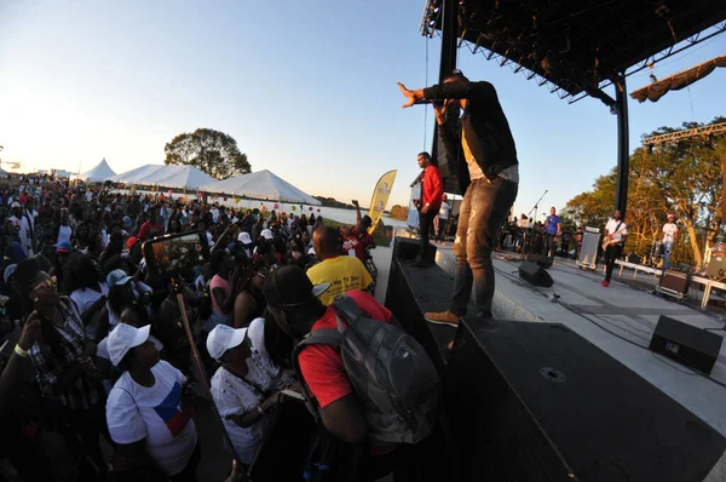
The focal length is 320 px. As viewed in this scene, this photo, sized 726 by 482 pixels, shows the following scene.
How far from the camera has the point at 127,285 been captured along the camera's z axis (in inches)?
135

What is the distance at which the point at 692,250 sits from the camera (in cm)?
2158

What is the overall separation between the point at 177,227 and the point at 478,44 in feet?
42.1

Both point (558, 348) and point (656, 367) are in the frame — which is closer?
point (558, 348)

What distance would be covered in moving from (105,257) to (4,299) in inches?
57.7

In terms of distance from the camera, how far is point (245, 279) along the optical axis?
11.6ft

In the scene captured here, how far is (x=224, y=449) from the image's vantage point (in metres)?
3.19

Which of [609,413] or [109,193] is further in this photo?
[109,193]

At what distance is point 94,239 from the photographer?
564 cm

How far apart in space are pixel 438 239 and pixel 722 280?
764cm

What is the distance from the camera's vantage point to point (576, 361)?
1.59 metres

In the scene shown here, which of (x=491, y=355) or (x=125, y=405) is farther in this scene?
(x=125, y=405)

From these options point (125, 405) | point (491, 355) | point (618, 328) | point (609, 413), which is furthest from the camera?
point (618, 328)

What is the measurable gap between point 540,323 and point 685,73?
14903mm

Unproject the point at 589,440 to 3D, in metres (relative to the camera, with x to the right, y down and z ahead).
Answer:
(0.74, 0.65, 1.04)

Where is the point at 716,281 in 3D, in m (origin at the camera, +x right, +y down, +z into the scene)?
(7.25, 0.83, 6.58)

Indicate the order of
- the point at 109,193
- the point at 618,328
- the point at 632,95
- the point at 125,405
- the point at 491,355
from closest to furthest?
the point at 491,355 < the point at 125,405 < the point at 618,328 < the point at 632,95 < the point at 109,193

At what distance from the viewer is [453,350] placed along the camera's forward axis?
1913 mm

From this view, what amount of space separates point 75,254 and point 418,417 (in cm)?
429

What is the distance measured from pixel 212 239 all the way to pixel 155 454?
8207 millimetres

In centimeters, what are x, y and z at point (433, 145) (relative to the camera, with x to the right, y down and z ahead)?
(285, -383, 1294)

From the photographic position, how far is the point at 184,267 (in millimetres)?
3297

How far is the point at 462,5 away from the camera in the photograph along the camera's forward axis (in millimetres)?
10461
